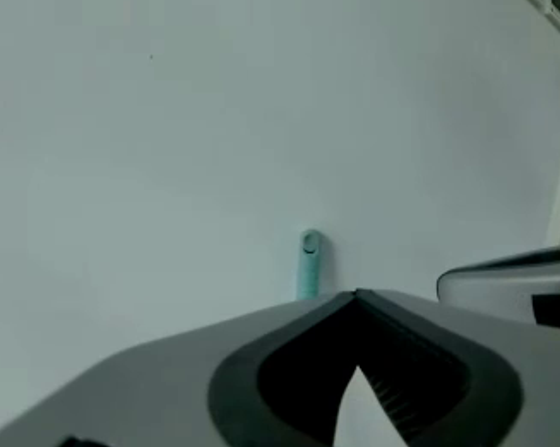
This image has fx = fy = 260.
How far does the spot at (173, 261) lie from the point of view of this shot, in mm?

Depth: 265 millimeters.

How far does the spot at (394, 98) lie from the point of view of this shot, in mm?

Depth: 244 millimeters.

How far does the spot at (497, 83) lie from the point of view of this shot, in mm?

Depth: 255 millimeters.

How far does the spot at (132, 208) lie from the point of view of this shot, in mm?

Depth: 243 millimeters.

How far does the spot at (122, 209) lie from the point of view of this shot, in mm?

Depth: 242 millimeters.

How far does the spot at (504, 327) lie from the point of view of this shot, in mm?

Depth: 59 millimeters.

